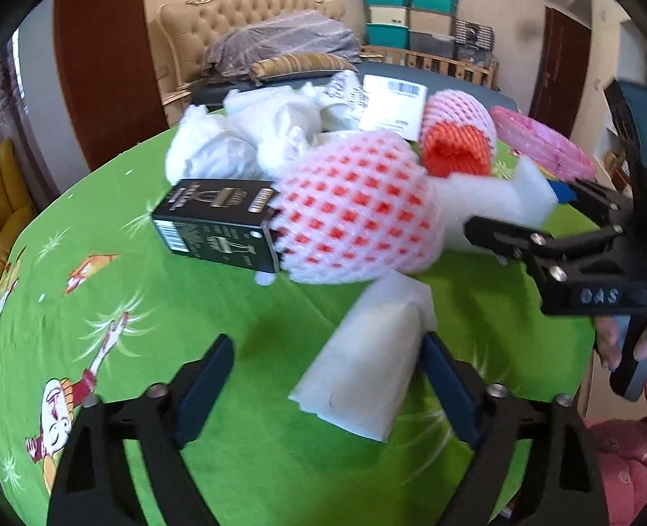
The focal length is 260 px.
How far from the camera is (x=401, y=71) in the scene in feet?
4.725

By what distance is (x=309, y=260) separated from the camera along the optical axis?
0.117 metres

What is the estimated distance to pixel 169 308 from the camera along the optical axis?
0.138m

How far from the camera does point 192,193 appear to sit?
0.143 m

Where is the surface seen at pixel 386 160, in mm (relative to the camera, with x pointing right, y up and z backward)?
(27, 45, -105)

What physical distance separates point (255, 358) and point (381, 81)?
221 millimetres

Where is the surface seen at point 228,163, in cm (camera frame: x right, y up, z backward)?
(-7.1, 7.4, -17.6)

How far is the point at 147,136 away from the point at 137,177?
49.5cm

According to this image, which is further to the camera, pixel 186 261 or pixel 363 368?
pixel 186 261

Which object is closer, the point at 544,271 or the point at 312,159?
the point at 544,271

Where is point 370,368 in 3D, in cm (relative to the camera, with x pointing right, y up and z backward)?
(1.7, -3.9, -9.1)

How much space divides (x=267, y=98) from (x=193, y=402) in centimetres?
25.2

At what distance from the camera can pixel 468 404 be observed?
0.064 meters

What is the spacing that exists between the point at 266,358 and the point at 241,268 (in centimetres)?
6.0

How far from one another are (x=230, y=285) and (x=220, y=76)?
5.805 feet

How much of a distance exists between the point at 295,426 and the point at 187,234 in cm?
12.0

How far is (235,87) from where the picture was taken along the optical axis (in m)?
1.201

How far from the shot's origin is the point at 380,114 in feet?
0.619

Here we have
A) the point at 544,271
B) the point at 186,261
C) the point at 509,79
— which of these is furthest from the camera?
the point at 509,79

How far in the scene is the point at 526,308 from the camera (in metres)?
0.131

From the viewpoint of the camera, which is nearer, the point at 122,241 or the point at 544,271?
the point at 544,271

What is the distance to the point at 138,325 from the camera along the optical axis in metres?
0.130

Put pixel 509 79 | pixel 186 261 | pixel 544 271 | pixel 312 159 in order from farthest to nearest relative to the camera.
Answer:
pixel 509 79, pixel 186 261, pixel 312 159, pixel 544 271
